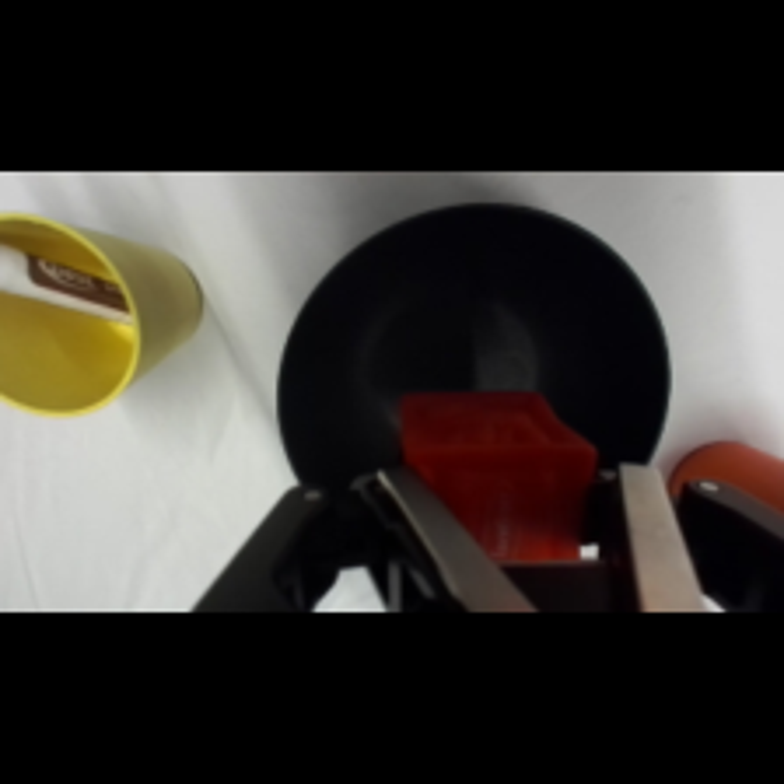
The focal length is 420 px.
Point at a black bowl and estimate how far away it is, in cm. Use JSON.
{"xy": [495, 299], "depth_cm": 23.6}
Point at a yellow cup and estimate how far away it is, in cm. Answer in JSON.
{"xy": [54, 362], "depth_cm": 20.7}
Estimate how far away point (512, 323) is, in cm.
24.1
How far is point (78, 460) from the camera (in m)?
0.273
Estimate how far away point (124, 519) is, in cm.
28.5
